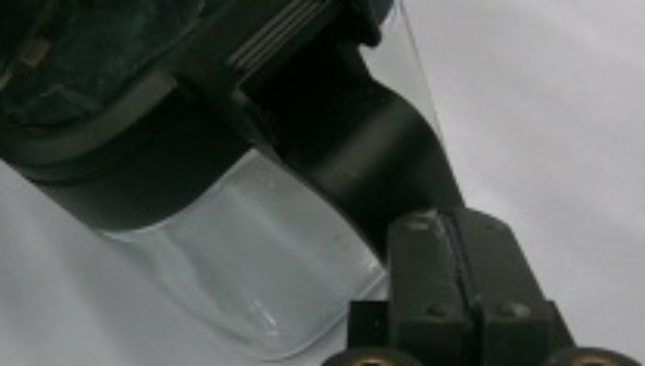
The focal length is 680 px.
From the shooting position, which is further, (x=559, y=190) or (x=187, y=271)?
(x=559, y=190)

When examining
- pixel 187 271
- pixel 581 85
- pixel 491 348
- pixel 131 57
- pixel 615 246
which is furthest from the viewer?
pixel 581 85

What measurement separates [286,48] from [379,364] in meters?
0.045

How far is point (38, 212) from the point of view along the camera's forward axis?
0.743 feet

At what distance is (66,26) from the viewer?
0.117 m

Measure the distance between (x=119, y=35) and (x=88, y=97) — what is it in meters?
0.012

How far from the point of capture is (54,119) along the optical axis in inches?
4.15

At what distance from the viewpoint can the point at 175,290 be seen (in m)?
0.136

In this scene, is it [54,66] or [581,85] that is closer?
[54,66]

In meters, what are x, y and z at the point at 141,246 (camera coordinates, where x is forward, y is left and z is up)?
(0.119, 0.031, -0.011)

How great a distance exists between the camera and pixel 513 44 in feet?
0.653

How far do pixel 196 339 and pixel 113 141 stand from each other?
91 millimetres

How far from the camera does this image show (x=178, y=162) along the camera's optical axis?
105mm

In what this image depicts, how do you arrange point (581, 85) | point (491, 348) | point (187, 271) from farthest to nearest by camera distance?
point (581, 85), point (187, 271), point (491, 348)

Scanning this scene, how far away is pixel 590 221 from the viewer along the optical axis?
0.518 ft

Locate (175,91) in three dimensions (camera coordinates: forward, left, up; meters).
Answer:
(0.099, 0.020, 0.013)

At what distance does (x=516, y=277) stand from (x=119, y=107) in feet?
0.198

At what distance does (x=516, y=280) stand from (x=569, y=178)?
9.7 cm

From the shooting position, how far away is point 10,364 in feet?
0.639

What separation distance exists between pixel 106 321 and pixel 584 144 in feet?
0.453

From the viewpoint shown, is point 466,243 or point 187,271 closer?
point 466,243

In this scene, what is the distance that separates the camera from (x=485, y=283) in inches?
3.09

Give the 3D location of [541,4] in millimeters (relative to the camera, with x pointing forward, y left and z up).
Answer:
(205, -67, 55)
